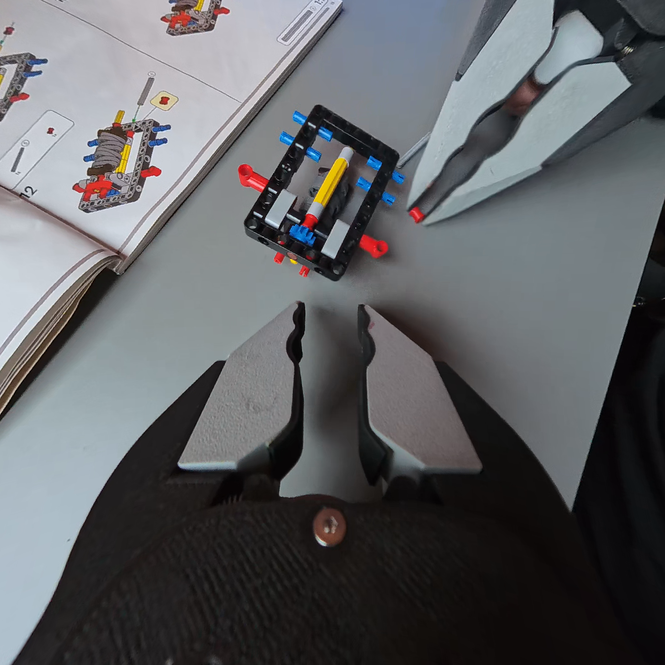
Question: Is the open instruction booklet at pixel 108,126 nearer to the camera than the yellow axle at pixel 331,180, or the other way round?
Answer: The yellow axle.

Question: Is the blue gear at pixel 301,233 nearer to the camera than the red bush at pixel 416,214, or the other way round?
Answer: The blue gear.

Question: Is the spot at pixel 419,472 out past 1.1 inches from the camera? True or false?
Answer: True.

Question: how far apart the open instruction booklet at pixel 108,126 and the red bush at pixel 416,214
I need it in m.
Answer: 0.202 metres.

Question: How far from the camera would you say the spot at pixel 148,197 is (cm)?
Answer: 16.6 centimetres.

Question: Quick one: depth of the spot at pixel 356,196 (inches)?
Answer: 7.1 inches.

